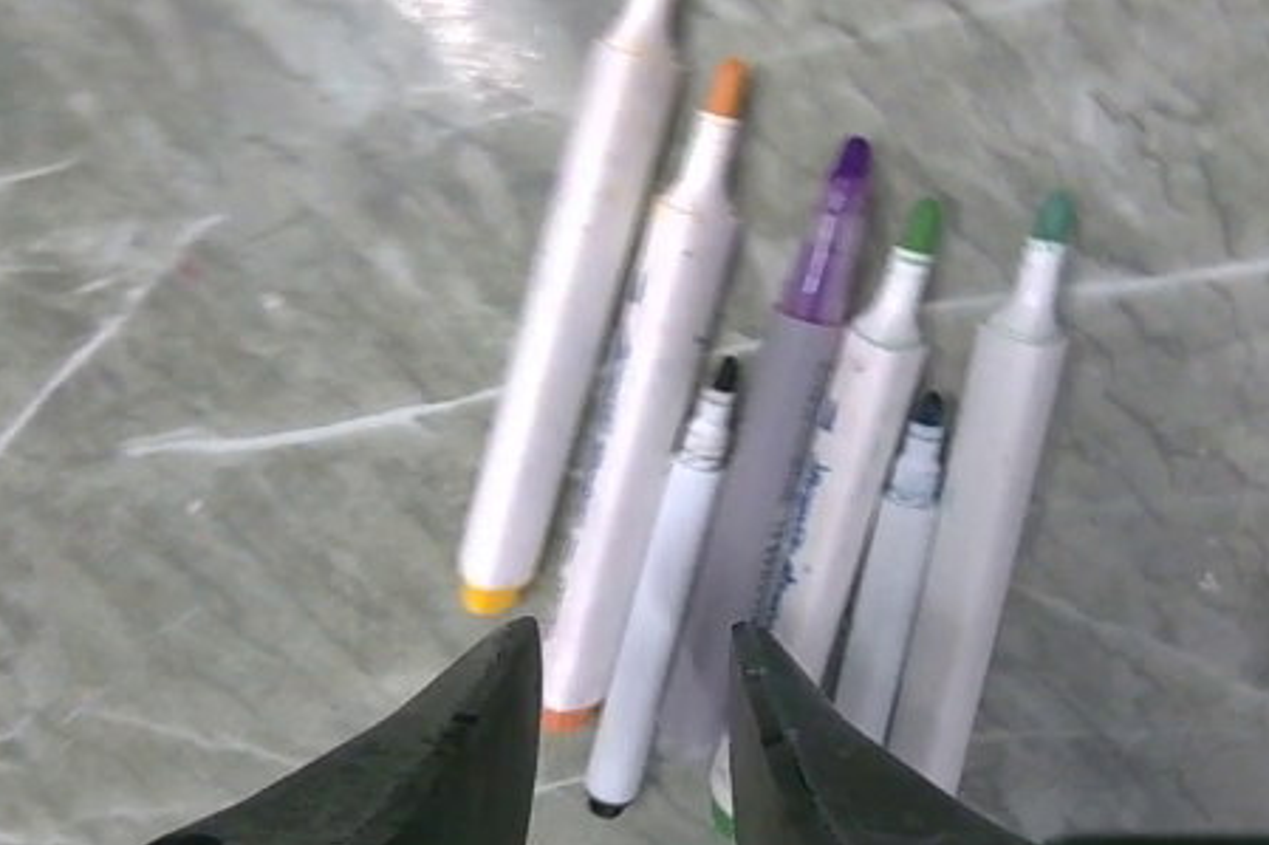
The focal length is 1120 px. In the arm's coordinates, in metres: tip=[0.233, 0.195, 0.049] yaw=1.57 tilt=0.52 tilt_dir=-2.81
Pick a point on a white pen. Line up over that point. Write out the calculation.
White pen: pixel (631, 77)
Where the gripper would land: (674, 551)
Gap right in the picture ≈ -0.006 m
Gap up in the picture ≈ 0.071 m
Picture right, in the arm's axes = (cos(yaw), sin(yaw)) = (cos(1.57), sin(1.57)) = (0.001, 1.000)
Picture up, in the arm's axes = (-sin(yaw), cos(yaw)) = (-1.000, 0.001)
Move = gap right × picture right + gap up × picture up = -0.006 × (0.001, 1.000) + 0.071 × (-1.000, 0.001) = (-0.071, -0.006) m
New position = tip + move = (0.233, 0.195) + (-0.071, -0.006) = (0.162, 0.189) m
Length of the move = √((-0.071)² + (-0.006)²) = 0.071 m
Already lined up (within 0.02 m)? 0.071 ≥ 0.02, so no
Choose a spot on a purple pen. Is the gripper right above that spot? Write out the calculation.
Purple pen: pixel (789, 374)
Where the gripper would land: (674, 551)
Gap right in the picture ≈ 0.018 m
Gap up in the picture ≈ 0.030 m
Picture right, in the arm's axes = (cos(yaw), sin(yaw)) = (cos(1.57), sin(1.57)) = (0.001, 1.000)
Picture up, in the arm's axes = (-sin(yaw), cos(yaw)) = (-1.000, 0.001)
Move = gap right × picture right + gap up × picture up = 0.018 × (0.001, 1.000) + 0.030 × (-1.000, 0.001) = (-0.030, 0.018) m
New position = tip + move = (0.233, 0.195) + (-0.030, 0.018) = (0.203, 0.213) m
Length of the move = √((-0.030)² + 0.018²) = 0.035 m
Lined up (within 0.02 m)? 0.035 ≥ 0.02, so no
